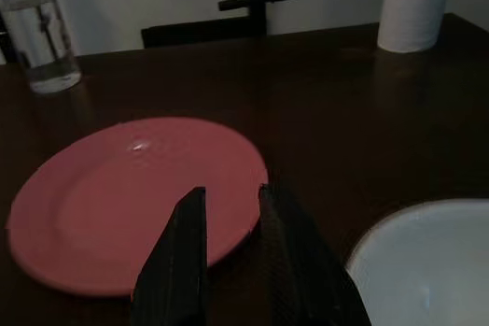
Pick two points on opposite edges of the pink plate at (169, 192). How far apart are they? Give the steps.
Physical size ≈ 19.5 cm
Edges: (11, 249), (261, 159)
Size in the image = sqrt((261 - 11)^2 + (249 - 159)^2) = 266 px
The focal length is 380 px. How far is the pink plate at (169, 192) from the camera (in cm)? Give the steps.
Distance from the camera = focal length * physical size / size in the image = 380 * 19.5 / 266 = 27.9 cm
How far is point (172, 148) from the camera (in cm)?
35.4
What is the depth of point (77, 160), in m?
0.349
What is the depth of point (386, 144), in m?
0.330
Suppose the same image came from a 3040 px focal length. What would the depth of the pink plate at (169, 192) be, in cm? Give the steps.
Distance from the camera = focal length * physical size / size in the image = 3040 * 19.5 / 266 = 222.9 cm
